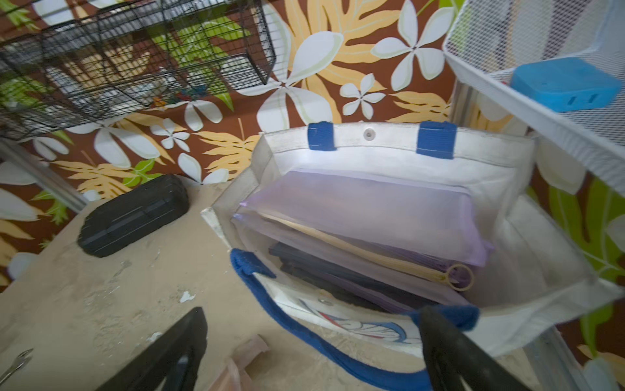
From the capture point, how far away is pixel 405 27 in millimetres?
407

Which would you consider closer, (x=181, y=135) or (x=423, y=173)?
(x=423, y=173)

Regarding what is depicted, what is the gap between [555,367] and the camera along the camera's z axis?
296mm

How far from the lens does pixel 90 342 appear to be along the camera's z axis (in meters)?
0.415

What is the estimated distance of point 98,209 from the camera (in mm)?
589

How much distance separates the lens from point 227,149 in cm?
61.2

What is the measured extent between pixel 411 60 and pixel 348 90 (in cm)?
13.5

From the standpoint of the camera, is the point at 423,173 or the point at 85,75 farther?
the point at 85,75

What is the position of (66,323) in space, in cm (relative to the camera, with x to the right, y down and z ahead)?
(-50.9, 25.0, 45.5)

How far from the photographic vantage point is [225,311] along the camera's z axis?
0.397m

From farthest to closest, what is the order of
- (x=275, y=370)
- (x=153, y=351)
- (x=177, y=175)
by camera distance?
(x=177, y=175) → (x=275, y=370) → (x=153, y=351)

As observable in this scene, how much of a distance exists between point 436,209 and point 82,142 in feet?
2.899

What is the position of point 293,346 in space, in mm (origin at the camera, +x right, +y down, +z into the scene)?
(-27, 218, 338)

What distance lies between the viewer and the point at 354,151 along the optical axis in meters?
0.301

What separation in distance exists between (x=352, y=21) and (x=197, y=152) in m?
0.492

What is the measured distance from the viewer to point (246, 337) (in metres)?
0.360

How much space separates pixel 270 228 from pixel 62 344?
529 millimetres

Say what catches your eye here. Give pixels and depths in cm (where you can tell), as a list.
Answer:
- purple pouch [371,217]
- black case [135,214]: 54.1 cm
- open canvas bag [388,159]: 28.9 cm
